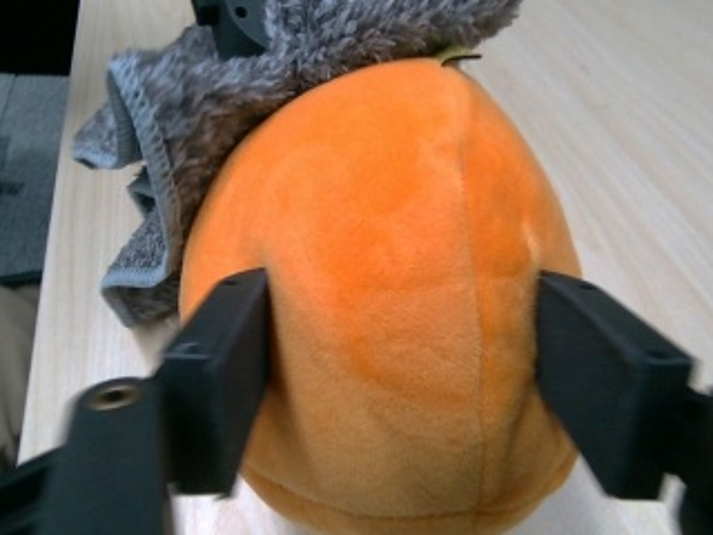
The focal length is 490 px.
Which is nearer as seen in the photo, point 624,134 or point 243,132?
point 243,132

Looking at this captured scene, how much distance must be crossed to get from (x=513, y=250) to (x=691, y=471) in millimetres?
42

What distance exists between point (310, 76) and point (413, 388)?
0.281 feet

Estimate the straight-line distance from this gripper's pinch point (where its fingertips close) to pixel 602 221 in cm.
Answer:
18.5

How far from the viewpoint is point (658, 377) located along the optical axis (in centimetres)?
6.5

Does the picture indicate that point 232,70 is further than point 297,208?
Yes

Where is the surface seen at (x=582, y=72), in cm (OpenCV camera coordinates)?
(15.9, -13.7, 33.9)

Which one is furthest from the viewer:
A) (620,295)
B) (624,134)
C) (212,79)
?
(624,134)

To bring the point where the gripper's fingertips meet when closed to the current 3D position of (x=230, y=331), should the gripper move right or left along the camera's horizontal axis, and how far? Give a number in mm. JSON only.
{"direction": "left", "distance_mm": 27}

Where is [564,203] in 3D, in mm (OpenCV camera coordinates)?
(111, -34, 258)

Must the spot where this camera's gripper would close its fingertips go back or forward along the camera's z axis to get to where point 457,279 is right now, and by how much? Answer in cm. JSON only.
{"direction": "back", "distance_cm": 3.0}

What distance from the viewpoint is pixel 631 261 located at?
0.24m

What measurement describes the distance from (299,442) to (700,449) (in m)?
0.06

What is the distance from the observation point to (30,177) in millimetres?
1204

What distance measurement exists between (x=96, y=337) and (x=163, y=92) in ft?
0.41

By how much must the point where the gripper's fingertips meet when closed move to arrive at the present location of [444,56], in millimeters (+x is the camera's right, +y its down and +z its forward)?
(15, -63, 18)

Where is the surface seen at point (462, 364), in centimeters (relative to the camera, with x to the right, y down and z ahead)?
(1.8, 1.6, 8.1)

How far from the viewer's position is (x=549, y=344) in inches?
3.40

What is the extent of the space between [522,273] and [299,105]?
0.221 feet

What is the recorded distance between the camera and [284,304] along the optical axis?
8.8 centimetres

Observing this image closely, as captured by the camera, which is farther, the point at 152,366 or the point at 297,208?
the point at 152,366

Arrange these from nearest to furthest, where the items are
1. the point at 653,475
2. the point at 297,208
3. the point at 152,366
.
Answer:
the point at 653,475
the point at 297,208
the point at 152,366

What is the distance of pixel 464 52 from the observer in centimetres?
13.5

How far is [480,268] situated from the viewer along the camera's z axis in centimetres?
8.4

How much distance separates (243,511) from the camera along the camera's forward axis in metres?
0.16

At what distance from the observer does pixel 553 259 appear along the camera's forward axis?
0.10 m

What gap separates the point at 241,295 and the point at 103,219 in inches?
7.59
